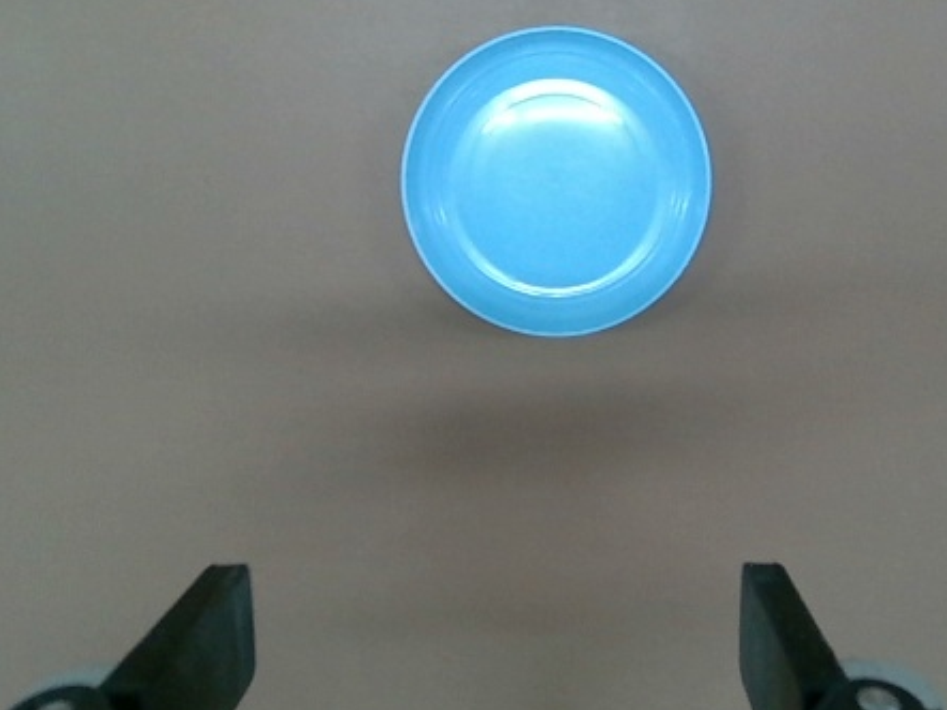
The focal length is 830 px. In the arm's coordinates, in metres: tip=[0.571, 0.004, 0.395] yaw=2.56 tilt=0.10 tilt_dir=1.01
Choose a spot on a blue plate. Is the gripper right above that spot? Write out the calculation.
Blue plate: pixel (556, 163)
Spot straight below the gripper: (535, 252)
Error right in the picture ~ 0.015 m
Error up in the picture ~ 0.058 m
Picture right, in the arm's axes = (cos(yaw), sin(yaw)) = (cos(2.56), sin(2.56)) = (-0.836, 0.549)
Picture up, in the arm's axes = (-sin(yaw), cos(yaw)) = (-0.549, -0.836)
Move = error right * picture right + error up * picture up = 0.015 * (-0.836, 0.549) + 0.058 * (-0.549, -0.836) = (-0.044, -0.040) m
Target = tip + move = (0.571, 0.004) + (-0.044, -0.040) = (0.527, -0.036) m
Length of the move = sqrt((-0.044)**2 + (-0.040)**2) = 0.059 m
Lined up (within 0.02 m)? 0.059 >= 0.02, so no
